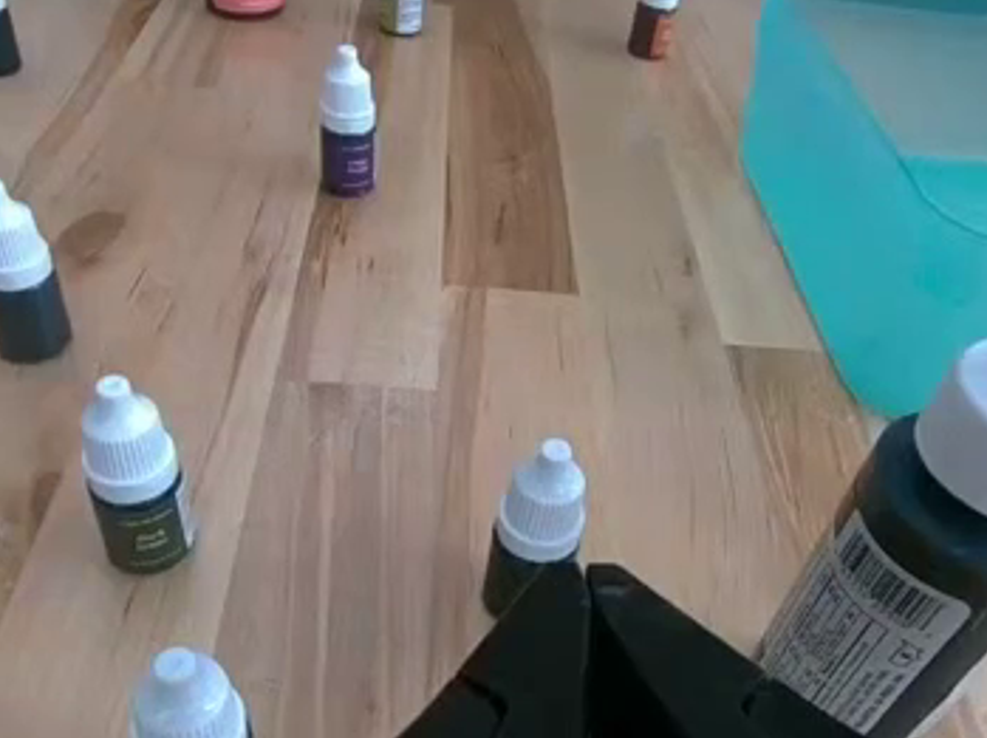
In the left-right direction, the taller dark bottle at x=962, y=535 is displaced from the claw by 5.6 cm to the right.
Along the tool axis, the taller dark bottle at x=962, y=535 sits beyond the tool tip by 2.3 cm.
